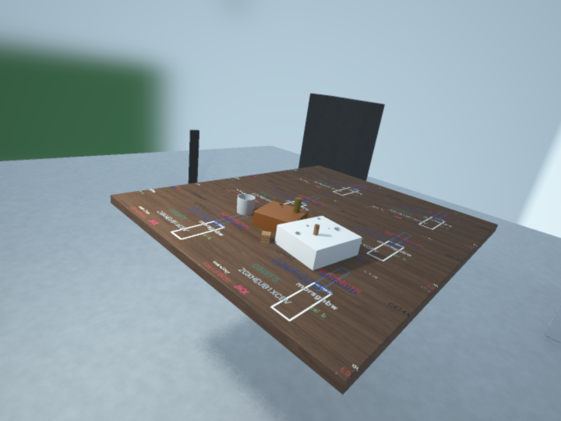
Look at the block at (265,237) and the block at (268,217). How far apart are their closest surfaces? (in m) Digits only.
0.05
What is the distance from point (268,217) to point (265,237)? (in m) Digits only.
0.08
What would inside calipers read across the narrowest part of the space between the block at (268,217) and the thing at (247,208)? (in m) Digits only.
0.04
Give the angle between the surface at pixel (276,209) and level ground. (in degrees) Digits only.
1
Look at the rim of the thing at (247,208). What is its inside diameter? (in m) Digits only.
0.05
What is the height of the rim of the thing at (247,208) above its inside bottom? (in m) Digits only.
0.05
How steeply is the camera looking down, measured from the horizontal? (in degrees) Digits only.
22
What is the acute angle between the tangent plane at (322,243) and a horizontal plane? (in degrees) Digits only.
1
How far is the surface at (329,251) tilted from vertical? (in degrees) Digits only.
1
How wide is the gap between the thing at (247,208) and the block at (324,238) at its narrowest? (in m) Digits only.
0.18
